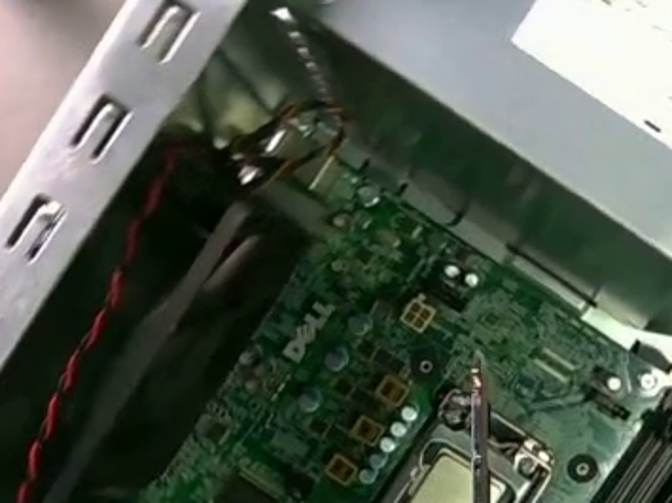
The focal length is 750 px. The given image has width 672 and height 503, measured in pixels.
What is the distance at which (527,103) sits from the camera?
0.503ft

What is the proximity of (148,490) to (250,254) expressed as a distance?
12.9 centimetres

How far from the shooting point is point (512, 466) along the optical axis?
281mm

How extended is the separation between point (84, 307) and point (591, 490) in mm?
213

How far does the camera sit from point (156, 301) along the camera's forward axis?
0.159m

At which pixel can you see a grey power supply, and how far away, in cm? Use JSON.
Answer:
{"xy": [669, 106], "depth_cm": 15.0}

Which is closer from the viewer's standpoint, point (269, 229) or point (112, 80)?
point (112, 80)

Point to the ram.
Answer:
(481, 464)

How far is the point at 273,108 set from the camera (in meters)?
0.232

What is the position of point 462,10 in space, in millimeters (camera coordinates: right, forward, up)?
(26, 155, 49)

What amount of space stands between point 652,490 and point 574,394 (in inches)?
1.92

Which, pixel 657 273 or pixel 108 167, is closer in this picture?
pixel 108 167

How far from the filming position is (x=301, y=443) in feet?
0.972

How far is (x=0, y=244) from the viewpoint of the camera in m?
0.147

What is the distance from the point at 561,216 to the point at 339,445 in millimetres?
150

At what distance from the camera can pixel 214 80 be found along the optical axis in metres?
0.199

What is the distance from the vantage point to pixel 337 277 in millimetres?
298

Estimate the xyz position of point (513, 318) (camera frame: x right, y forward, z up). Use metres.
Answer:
(0.070, 0.289, -0.026)
